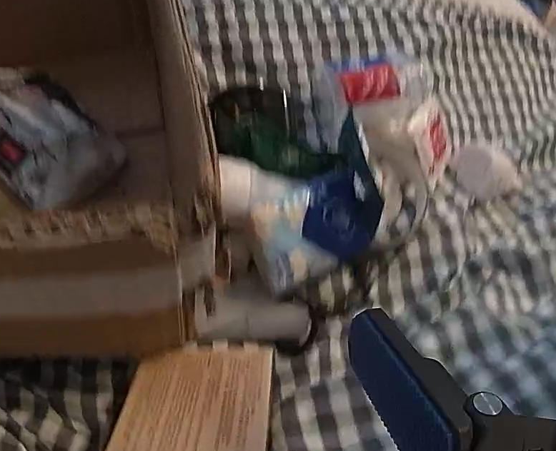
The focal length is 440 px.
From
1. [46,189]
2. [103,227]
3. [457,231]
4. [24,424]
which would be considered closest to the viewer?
[103,227]

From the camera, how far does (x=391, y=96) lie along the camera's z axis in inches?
12.44

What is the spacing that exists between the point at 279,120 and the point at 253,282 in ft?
0.392

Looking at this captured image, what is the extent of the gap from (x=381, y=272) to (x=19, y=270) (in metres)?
0.230

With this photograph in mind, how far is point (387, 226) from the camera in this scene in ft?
1.011

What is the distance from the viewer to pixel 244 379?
0.204 m

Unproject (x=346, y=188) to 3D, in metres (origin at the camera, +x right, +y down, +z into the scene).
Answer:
(0.043, -0.022, 0.274)

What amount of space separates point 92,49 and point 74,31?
0.023 m

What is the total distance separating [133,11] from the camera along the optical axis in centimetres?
28.7

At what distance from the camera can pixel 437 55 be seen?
37.7 centimetres

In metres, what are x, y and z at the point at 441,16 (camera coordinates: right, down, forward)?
(0.173, -0.196, 0.380)

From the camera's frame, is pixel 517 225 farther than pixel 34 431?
Yes

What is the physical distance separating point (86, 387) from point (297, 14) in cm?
33.4

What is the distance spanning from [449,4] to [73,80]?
37.5cm

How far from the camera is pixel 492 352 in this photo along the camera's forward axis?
0.221 meters

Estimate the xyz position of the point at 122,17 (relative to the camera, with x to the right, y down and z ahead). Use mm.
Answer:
(-112, -157, 290)

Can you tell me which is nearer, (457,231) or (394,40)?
(457,231)

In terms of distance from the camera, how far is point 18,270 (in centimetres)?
11.6

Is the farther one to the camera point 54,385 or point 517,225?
point 517,225

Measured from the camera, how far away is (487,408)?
0.074 metres

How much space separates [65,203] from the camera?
0.783 ft

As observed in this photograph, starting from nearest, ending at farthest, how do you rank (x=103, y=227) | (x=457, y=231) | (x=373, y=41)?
(x=103, y=227) < (x=457, y=231) < (x=373, y=41)

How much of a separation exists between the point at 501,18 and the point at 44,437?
54.1 cm
